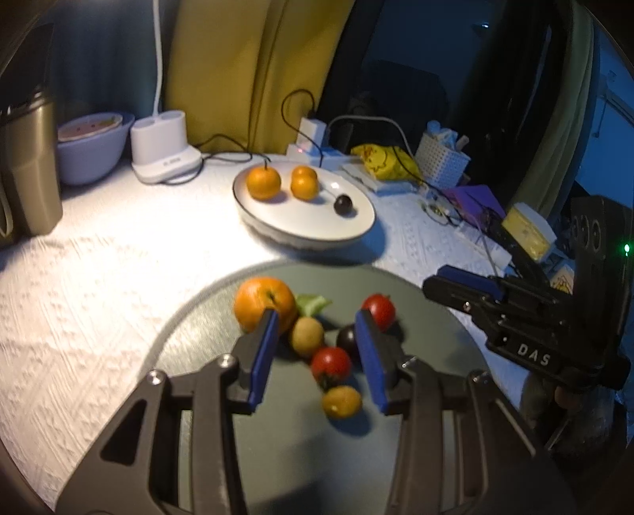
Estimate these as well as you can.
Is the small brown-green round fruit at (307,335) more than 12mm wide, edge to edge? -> yep
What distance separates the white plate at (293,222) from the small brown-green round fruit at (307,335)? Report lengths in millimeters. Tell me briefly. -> Around 152mm.
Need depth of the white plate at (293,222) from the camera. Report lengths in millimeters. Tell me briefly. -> 276mm from the camera.
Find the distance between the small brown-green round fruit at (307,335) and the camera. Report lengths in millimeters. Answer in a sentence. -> The depth is 156mm.
